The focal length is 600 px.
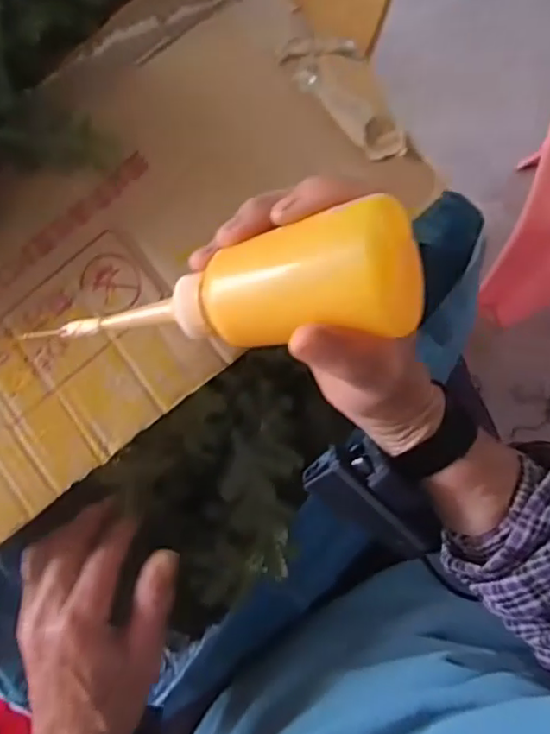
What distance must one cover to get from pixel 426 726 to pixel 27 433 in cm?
26.0

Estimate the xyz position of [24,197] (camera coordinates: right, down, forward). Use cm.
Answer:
(-14.3, -9.7, 33.6)

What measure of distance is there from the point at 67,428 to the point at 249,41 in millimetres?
243

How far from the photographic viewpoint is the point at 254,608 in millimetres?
404

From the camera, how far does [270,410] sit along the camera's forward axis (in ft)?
1.417

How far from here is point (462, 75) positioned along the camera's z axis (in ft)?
3.522

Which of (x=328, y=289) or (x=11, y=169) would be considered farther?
(x=11, y=169)

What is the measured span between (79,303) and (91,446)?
0.270 feet

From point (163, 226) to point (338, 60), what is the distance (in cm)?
13.5

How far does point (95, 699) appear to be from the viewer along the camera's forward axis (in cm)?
32.2

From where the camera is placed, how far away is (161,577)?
35.0 centimetres

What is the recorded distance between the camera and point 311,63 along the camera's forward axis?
0.331 meters

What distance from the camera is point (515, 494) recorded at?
1.061ft

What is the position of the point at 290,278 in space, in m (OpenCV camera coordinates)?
(0.006, -0.035, 0.232)

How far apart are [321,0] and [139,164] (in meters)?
0.140

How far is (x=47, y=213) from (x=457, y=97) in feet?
3.065

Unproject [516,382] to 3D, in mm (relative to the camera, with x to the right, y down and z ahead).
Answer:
(405, 27, 1006)

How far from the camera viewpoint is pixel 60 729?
1.070 ft

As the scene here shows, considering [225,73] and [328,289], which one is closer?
[328,289]

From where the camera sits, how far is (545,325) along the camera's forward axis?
972 mm

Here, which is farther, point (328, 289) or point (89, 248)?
point (89, 248)
